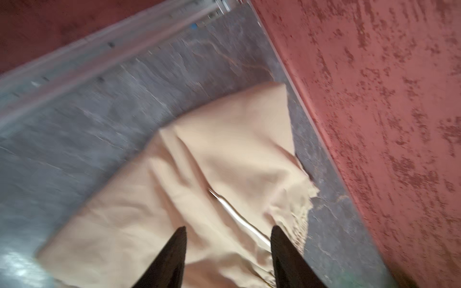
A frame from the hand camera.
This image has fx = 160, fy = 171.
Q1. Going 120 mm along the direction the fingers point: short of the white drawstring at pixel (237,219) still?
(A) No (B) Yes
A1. (A)

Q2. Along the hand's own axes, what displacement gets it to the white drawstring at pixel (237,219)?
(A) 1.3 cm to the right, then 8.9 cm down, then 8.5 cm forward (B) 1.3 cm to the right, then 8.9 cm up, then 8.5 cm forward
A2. (A)

